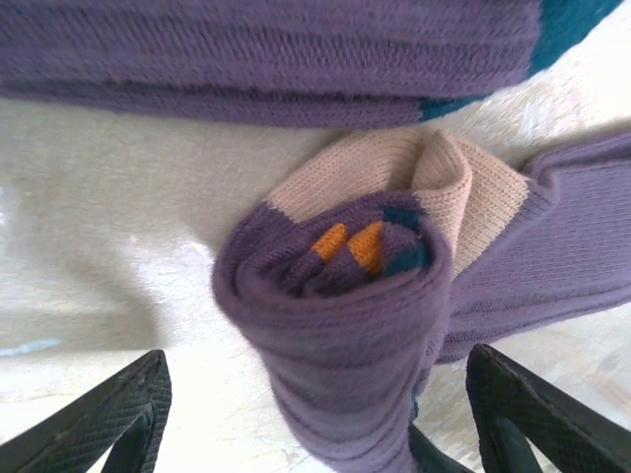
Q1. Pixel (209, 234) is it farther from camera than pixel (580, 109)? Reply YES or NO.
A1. NO

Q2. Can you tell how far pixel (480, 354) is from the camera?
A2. The camera is 3.2 inches from pixel (480, 354).

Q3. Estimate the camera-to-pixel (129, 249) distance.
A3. About 3.5 inches.

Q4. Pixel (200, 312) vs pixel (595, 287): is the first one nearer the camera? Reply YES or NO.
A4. YES

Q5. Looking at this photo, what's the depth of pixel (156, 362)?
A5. Somewhere near 3.4 inches.

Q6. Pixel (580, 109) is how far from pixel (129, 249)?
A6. The distance is about 5.5 inches.

